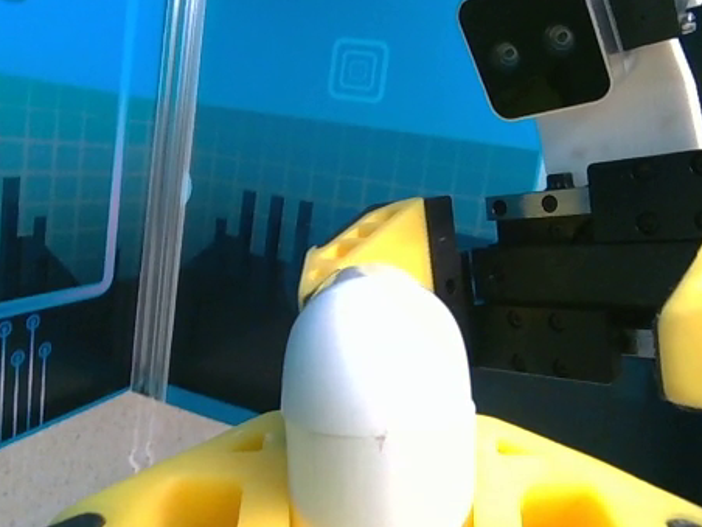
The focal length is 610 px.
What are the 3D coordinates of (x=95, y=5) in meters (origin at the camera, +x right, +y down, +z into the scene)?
(-0.299, -0.302, 0.701)

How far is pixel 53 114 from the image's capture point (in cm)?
68.3

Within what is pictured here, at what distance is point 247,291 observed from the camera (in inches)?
33.25

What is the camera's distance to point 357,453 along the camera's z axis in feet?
0.196

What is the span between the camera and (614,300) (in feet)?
0.596

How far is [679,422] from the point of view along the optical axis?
65.1cm

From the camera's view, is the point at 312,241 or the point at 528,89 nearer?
the point at 528,89

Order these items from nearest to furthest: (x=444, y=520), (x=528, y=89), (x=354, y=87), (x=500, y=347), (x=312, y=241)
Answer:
(x=444, y=520) < (x=528, y=89) < (x=500, y=347) < (x=354, y=87) < (x=312, y=241)

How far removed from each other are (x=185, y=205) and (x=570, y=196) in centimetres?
73.9

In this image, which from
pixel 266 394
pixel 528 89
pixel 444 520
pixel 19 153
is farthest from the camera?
pixel 266 394

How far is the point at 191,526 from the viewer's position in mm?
70

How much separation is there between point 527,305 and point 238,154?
26.48 inches

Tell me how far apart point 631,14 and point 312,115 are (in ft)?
2.094

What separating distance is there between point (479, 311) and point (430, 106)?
539 millimetres

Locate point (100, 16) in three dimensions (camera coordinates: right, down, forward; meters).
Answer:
(-0.297, -0.293, 0.708)

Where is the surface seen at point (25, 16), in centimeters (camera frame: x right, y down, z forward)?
(-33.9, -25.8, 62.6)

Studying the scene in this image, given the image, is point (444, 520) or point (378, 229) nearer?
point (444, 520)

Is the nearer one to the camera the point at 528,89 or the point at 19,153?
the point at 528,89

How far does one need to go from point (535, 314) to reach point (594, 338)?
0.068ft

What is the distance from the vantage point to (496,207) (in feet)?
0.709

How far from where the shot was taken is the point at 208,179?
845 millimetres

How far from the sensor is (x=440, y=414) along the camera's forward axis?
0.200 feet

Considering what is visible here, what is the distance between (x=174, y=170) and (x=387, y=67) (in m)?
0.329
